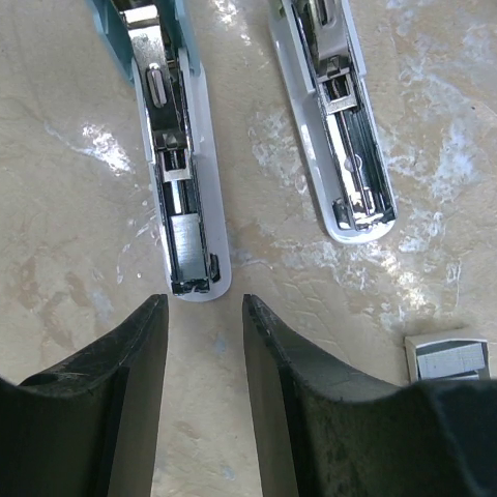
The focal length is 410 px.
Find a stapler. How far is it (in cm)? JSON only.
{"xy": [314, 31], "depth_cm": 13.2}
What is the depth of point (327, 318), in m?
0.187
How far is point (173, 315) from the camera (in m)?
0.195
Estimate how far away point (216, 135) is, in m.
0.178
